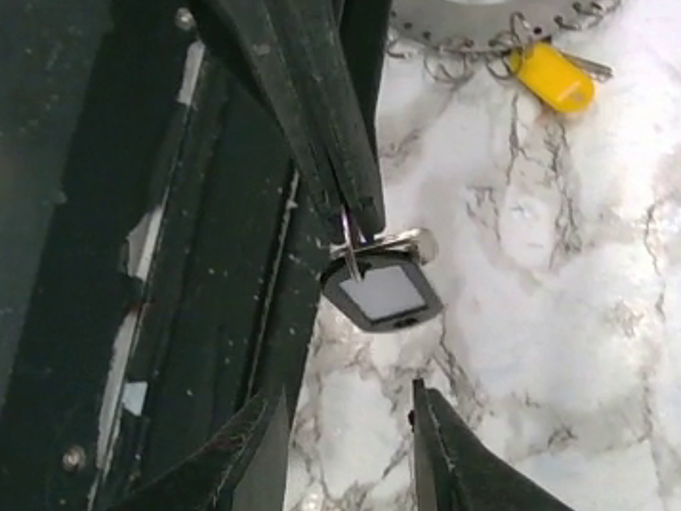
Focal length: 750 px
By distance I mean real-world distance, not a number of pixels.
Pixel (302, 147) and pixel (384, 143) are 9.7 in apart.
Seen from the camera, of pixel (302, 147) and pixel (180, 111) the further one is pixel (180, 111).
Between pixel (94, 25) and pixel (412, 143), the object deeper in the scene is pixel (94, 25).
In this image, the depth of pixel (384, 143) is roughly 15.0 in.
